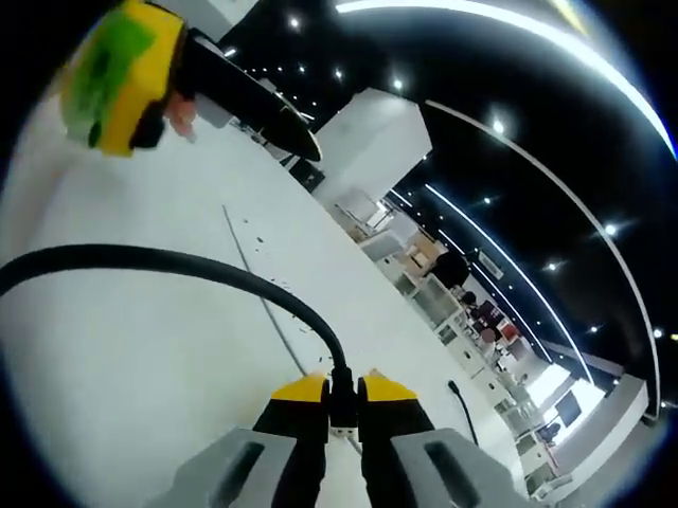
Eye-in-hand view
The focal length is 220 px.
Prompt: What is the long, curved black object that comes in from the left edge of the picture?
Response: A black cable

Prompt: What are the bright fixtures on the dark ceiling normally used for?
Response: They are used to light up the room.

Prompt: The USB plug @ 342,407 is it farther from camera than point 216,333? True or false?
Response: false

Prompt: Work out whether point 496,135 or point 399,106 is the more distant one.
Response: Point 399,106 is further away.

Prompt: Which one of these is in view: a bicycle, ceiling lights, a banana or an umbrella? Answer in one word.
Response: Lights

